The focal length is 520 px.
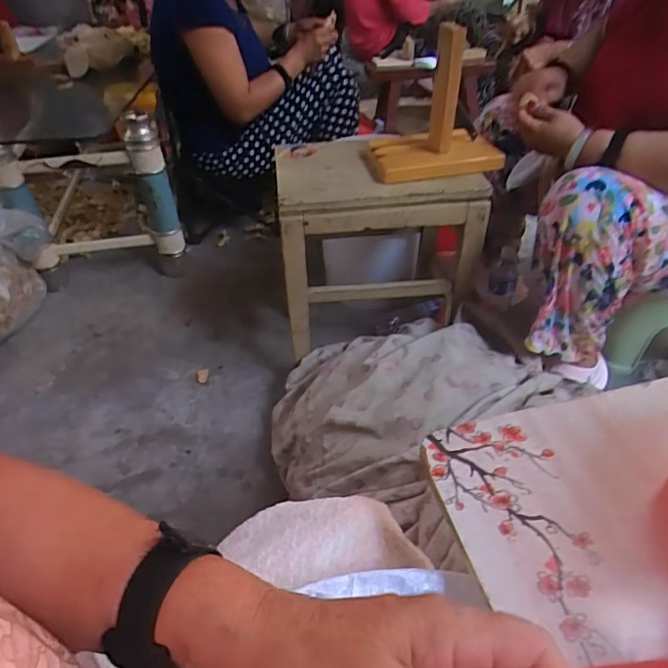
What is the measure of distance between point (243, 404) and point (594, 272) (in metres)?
0.731

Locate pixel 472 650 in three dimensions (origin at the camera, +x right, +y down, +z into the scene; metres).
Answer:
(0.053, 0.120, 0.196)

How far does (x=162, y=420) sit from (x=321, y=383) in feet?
1.302

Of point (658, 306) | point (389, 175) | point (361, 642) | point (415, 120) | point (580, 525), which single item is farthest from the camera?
point (415, 120)

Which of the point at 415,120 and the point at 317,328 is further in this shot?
the point at 415,120

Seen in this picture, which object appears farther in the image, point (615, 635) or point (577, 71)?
point (577, 71)

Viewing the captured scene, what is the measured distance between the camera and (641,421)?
17.74 inches

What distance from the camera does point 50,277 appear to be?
1515 mm

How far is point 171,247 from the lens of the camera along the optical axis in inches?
56.74

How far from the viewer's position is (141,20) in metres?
2.094

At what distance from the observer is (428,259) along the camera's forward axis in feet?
4.249

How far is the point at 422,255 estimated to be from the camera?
1287 mm

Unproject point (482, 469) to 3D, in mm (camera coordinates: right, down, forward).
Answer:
(120, 110, 418)

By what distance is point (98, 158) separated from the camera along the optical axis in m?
1.291

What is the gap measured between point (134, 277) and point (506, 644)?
1.527 metres

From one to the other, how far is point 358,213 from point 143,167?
2.382 feet

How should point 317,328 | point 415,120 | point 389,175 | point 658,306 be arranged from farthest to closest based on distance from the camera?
point 415,120 > point 317,328 > point 658,306 > point 389,175

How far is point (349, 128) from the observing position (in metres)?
1.479

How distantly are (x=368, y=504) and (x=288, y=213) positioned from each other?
1.790ft

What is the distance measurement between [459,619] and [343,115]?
1.450 meters

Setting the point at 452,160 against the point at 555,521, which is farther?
the point at 452,160

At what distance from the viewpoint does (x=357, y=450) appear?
0.789 m

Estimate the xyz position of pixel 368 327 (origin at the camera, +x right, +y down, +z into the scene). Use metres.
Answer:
(0.086, -0.017, 1.284)
